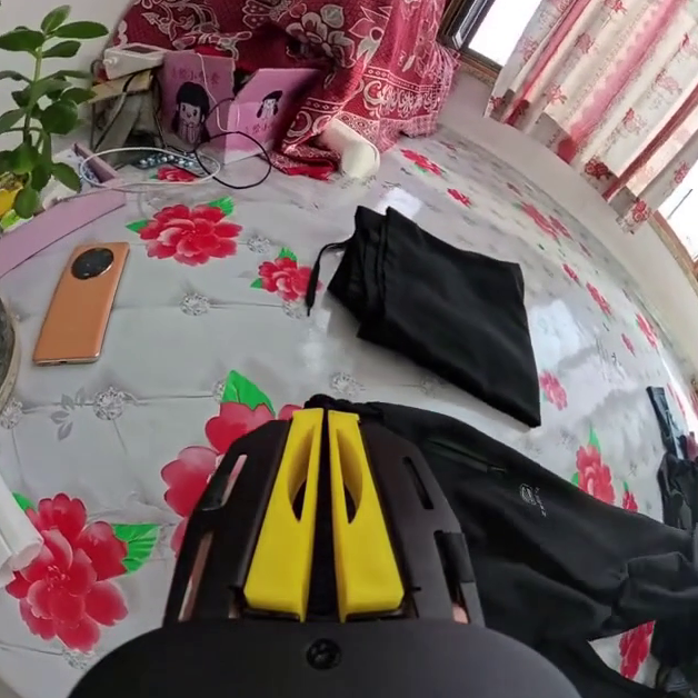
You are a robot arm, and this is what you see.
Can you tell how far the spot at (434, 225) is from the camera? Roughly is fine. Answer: 0.74 metres.
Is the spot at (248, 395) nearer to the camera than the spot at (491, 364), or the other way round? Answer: The spot at (248, 395).
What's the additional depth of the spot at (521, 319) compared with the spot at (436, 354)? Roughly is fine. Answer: 0.18 metres.
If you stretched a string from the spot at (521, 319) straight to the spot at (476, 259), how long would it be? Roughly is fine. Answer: 0.15 metres.
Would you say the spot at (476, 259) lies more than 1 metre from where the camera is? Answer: No.
